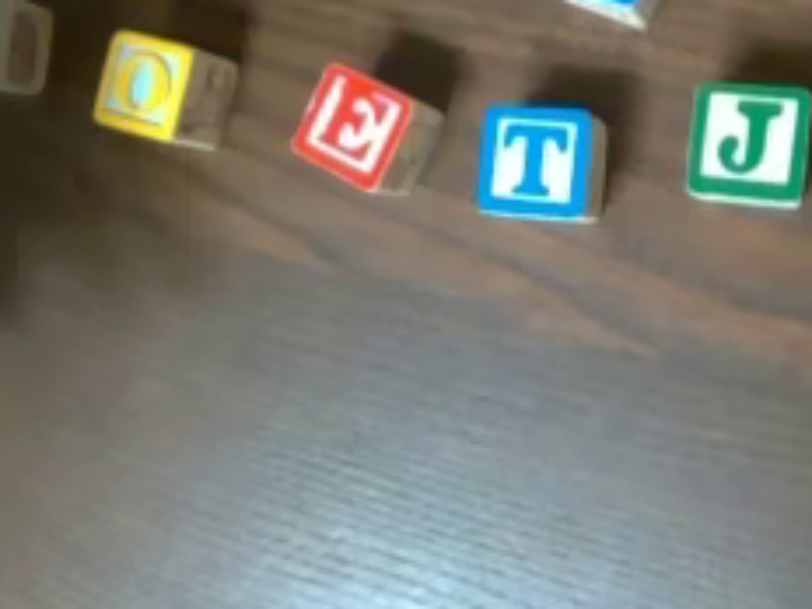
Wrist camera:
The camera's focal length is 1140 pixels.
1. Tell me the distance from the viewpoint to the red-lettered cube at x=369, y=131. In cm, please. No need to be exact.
33 centimeters
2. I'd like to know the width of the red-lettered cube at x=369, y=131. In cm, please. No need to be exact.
4 centimeters
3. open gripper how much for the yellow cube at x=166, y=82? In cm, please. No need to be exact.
4 centimeters
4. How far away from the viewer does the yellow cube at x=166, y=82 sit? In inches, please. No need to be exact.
14 inches
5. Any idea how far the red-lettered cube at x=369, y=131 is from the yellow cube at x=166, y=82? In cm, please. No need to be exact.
7 centimeters
